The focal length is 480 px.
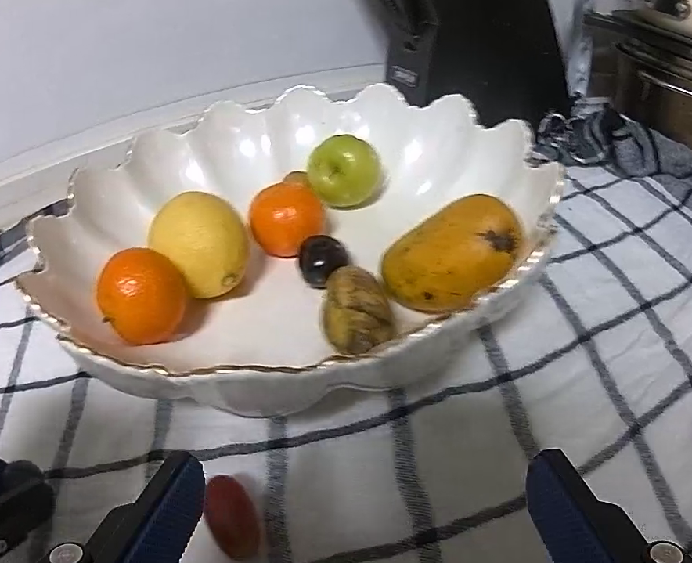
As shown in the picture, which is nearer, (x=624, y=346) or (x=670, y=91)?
(x=624, y=346)

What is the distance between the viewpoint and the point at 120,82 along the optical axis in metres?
0.383

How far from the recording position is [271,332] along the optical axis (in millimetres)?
235

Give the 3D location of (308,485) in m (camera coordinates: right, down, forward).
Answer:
(-0.015, 0.078, 0.175)

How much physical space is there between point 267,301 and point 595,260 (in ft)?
0.650

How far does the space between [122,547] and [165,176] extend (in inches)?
11.59

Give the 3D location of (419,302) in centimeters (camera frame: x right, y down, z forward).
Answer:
(3.4, 0.9, 21.8)

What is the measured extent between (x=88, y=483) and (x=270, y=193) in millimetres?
181

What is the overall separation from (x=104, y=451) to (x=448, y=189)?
0.248 metres

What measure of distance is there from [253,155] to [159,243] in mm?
142

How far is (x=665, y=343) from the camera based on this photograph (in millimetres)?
212

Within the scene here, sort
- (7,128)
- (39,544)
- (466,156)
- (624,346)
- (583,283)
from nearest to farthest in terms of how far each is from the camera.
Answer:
1. (39,544)
2. (624,346)
3. (583,283)
4. (466,156)
5. (7,128)

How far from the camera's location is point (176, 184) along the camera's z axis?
12.88 inches

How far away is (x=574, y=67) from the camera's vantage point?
42.4 centimetres

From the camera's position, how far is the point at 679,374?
19.5 centimetres

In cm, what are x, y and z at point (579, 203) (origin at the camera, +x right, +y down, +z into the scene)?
(17.2, -6.1, 32.7)

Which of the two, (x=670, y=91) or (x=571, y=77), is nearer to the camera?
(x=670, y=91)

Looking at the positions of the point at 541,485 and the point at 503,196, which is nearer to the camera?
the point at 541,485

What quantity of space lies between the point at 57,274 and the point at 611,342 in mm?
284

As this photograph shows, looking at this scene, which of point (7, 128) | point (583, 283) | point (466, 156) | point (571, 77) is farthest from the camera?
point (571, 77)

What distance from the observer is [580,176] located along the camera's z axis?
36.0 cm

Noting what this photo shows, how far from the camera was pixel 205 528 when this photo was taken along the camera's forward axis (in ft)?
0.526

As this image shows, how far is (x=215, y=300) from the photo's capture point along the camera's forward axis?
25.6 centimetres
